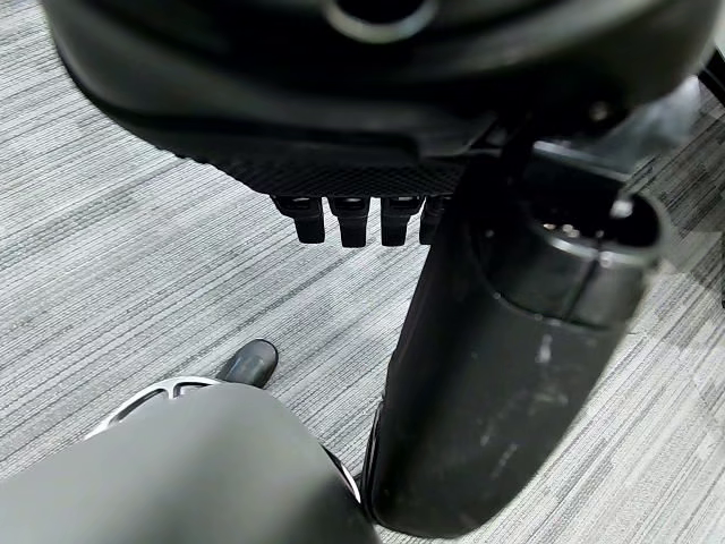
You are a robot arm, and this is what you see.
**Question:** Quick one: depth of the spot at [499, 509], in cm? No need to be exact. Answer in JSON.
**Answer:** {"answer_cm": 8}

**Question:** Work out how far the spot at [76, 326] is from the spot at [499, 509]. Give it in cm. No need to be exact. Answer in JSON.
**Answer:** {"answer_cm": 65}

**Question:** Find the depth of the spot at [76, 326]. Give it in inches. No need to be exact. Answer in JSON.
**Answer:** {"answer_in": 20}

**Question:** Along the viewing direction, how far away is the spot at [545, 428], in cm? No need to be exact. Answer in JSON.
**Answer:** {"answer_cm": 7}

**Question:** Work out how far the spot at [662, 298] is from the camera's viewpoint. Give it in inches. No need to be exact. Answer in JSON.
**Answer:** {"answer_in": 34}

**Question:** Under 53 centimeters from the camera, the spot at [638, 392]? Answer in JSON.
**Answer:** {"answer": false}

